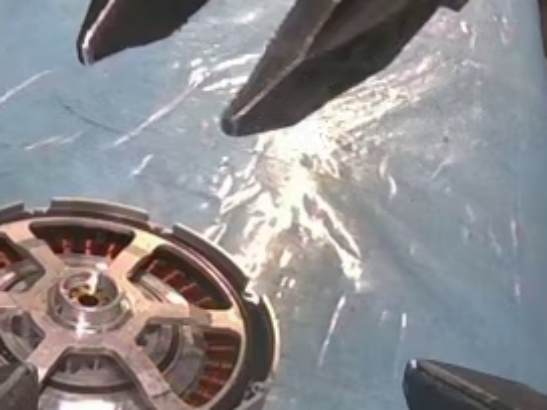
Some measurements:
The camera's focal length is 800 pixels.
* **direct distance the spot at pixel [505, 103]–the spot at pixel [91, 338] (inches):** 12.8
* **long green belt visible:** No
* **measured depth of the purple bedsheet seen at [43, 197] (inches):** Not in this picture
